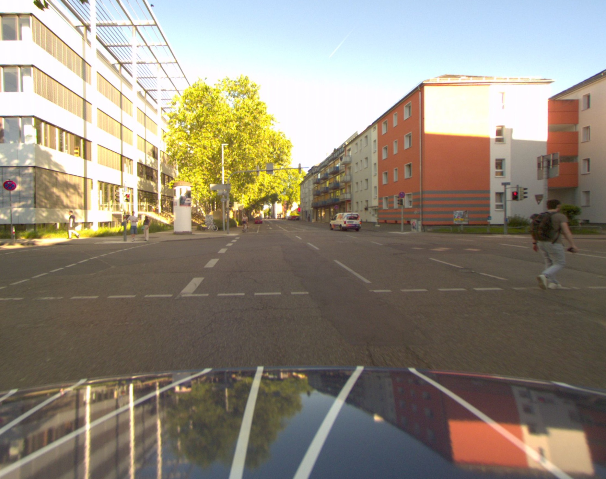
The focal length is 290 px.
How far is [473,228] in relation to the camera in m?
24.2

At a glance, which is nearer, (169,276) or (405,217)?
(169,276)

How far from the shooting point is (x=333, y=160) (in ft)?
186

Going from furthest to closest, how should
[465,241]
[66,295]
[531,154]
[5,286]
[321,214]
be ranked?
[321,214] → [531,154] → [465,241] → [5,286] → [66,295]

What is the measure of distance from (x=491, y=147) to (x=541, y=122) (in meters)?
4.61

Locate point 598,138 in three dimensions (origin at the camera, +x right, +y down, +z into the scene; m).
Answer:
(23.92, -8.43, 27.58)

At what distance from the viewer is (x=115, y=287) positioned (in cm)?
629

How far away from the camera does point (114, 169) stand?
30.3 metres

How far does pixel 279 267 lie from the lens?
8.96m

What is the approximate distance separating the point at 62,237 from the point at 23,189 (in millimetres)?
6398

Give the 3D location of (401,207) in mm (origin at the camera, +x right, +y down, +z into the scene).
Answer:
(9282, -3245, 30299)

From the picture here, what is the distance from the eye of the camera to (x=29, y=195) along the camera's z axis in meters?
18.9

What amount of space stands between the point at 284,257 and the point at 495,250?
31.1 ft

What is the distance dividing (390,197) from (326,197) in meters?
31.9

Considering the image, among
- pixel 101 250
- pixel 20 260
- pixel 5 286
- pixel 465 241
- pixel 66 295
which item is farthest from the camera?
pixel 465 241

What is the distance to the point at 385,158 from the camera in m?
33.7

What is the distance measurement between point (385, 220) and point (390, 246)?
19774mm

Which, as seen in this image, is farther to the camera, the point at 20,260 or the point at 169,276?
the point at 20,260

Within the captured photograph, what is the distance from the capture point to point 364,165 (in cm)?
3983

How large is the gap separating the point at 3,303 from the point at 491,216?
30.5m

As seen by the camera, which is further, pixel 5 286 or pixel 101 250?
pixel 101 250

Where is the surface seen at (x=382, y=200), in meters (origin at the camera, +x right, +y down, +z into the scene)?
(8.66, -4.51, 34.62)

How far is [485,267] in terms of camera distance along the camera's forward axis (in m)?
9.52
